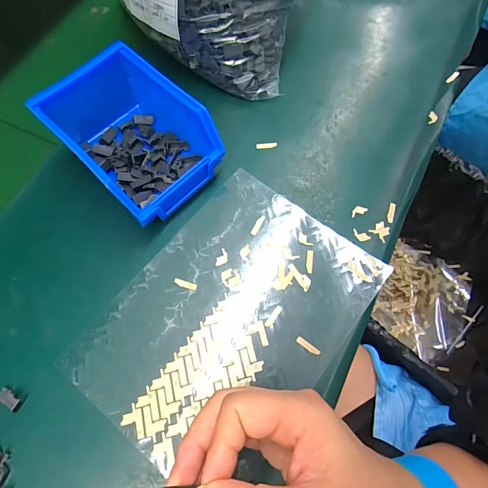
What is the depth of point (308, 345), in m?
0.294
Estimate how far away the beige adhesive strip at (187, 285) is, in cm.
31.5
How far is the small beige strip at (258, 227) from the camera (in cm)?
33.8
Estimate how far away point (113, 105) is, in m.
0.293
